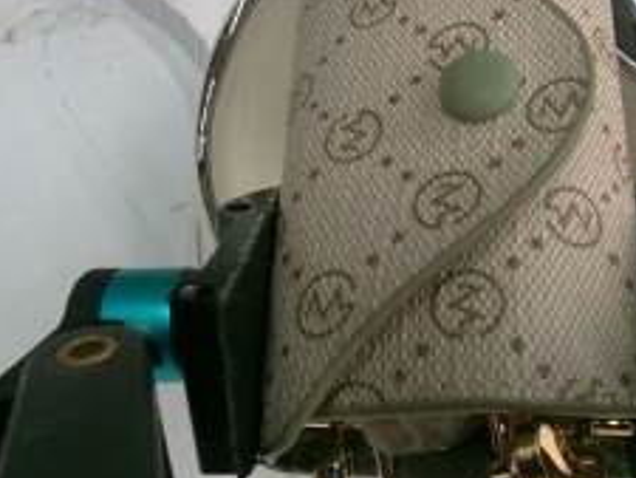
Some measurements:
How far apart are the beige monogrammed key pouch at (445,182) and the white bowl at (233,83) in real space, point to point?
2.9 in

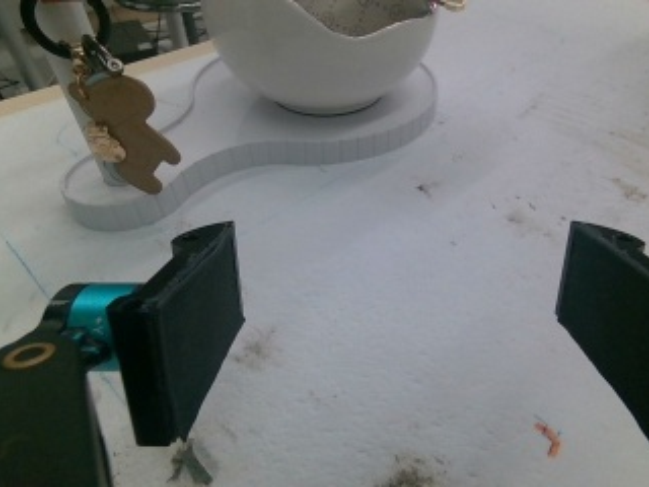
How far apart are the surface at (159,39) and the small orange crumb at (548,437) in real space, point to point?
84.6 in

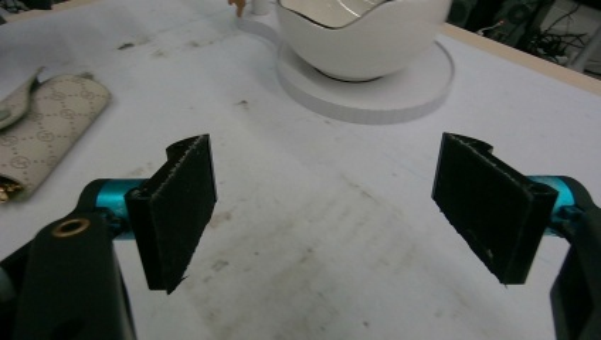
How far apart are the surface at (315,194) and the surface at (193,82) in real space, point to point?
6.5 in

